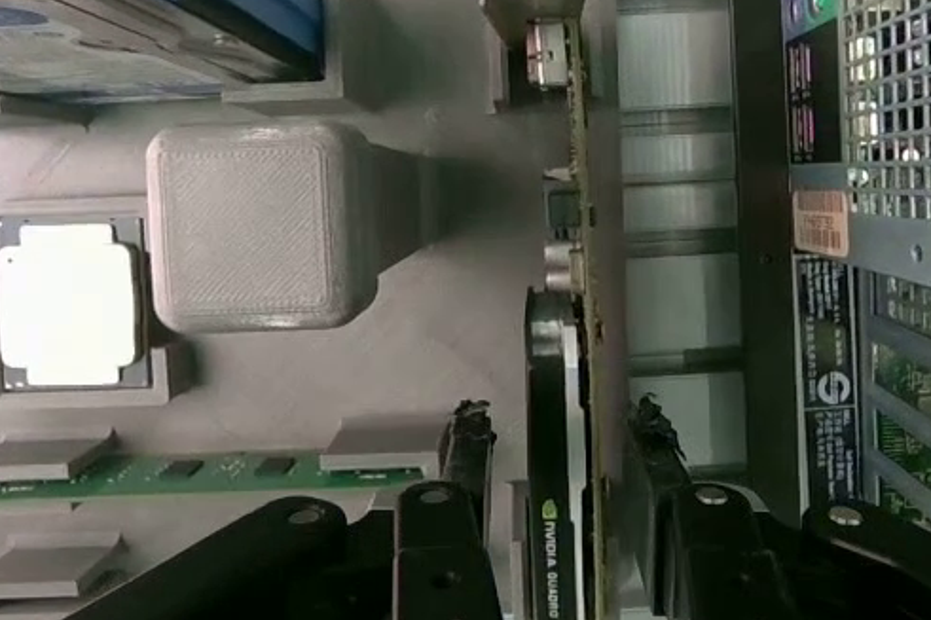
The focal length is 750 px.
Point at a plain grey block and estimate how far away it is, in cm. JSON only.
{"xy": [258, 222], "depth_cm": 9.9}
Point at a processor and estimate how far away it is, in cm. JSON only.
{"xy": [69, 302], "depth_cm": 22.4}
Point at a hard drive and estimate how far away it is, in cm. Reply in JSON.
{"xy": [54, 33], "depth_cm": 13.8}
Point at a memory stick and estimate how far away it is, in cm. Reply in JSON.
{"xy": [169, 469], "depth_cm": 22.9}
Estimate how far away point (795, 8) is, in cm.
21.7
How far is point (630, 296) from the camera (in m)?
0.247
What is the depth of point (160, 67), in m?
0.176
